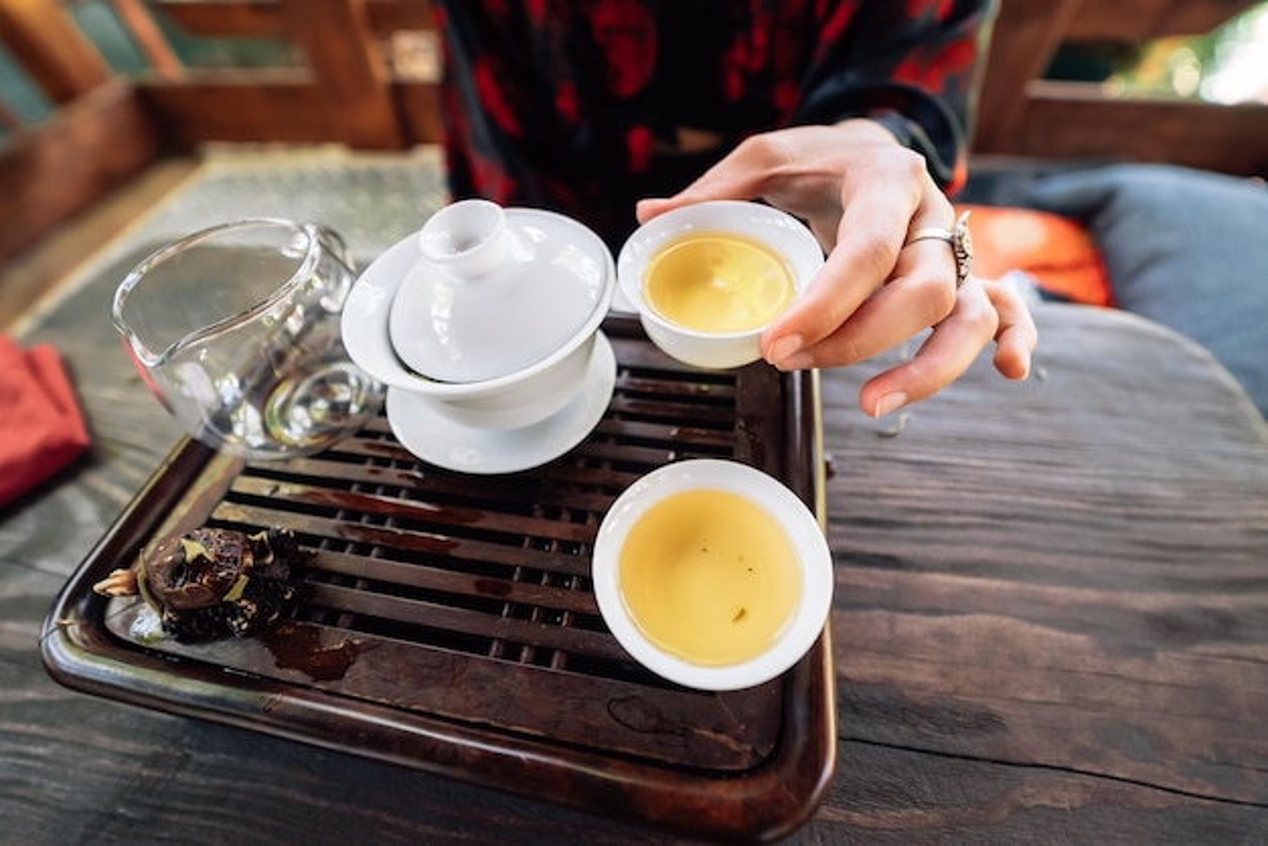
- the gaiwan lid depth: 27 centimeters
- the point at (124, 632) distance to camera: 27 centimeters
- estimated depth of the point at (916, 683): 29 centimeters
- depth excess of the gaiwan saucer at pixel (503, 442) over the point at (223, 666): 5 centimeters
- sensor-to-point at (432, 585) distance: 27 centimeters
